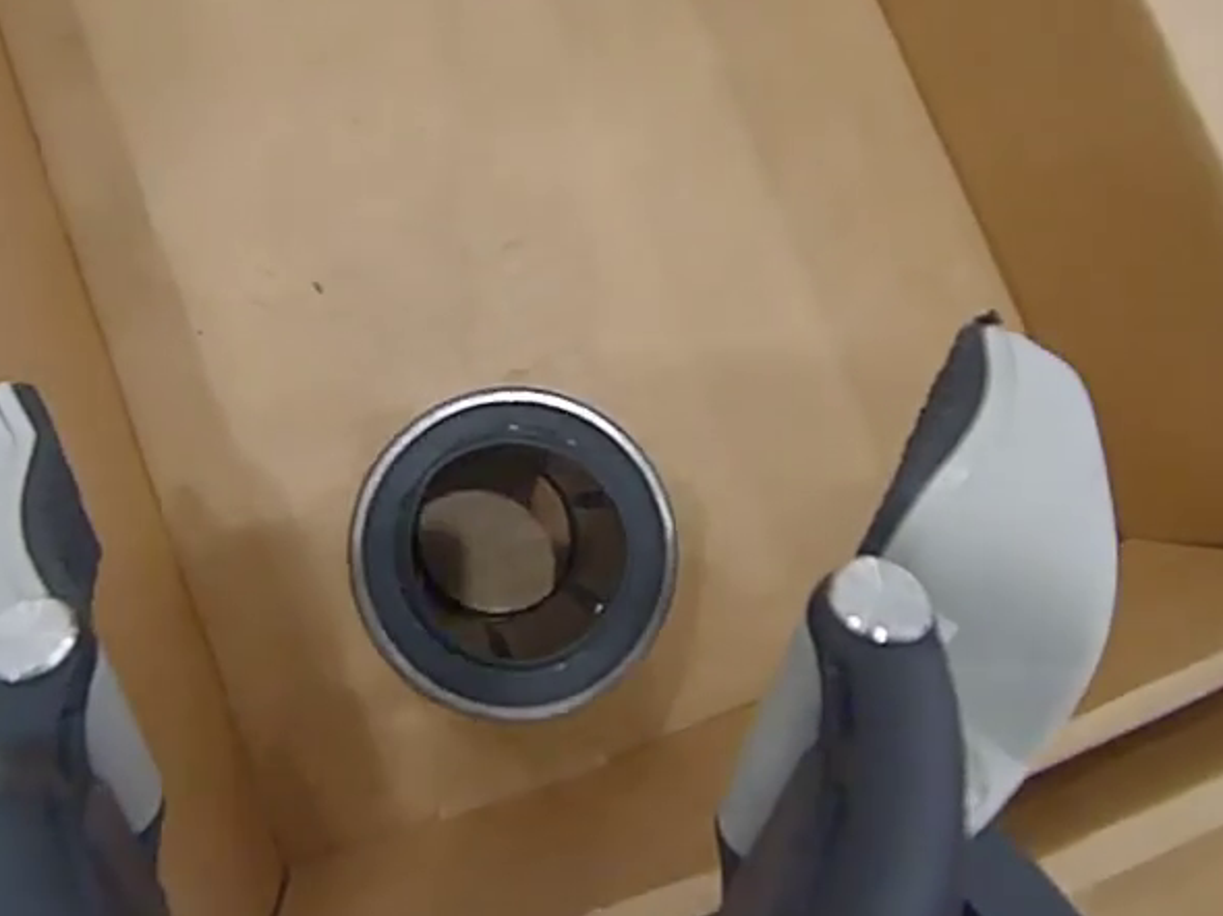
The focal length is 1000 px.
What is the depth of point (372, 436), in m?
0.222
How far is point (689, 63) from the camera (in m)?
0.232
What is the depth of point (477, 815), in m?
0.208
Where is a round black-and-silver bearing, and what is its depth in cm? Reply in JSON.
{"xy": [513, 531], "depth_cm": 21.4}
